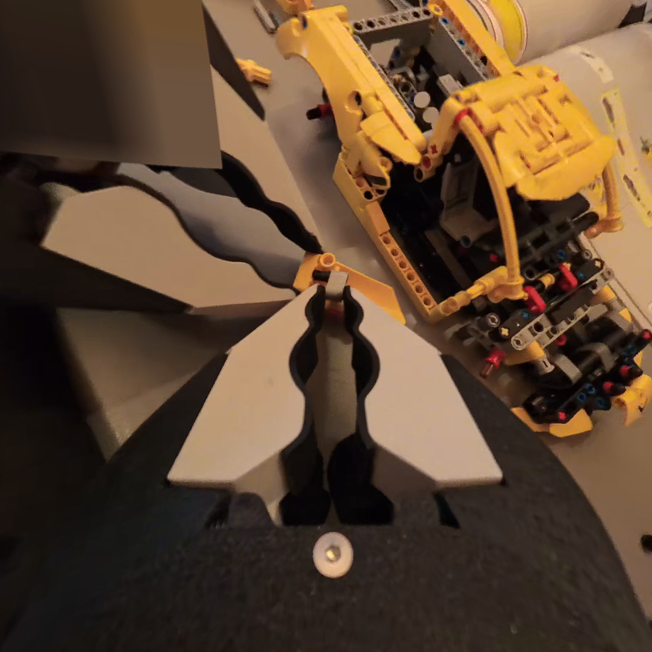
the spot at pixel (593,20) depth: 0.255m
the spot at pixel (342,0) z-depth: 0.236m
direct distance the spot at pixel (593,20)–the spot at pixel (561,337): 0.270m
the spot at pixel (19,263) camera distance: 0.079m
measured depth of the spot at pixel (406,350): 0.095m
distance from camera to the spot at pixel (329,352): 0.166m
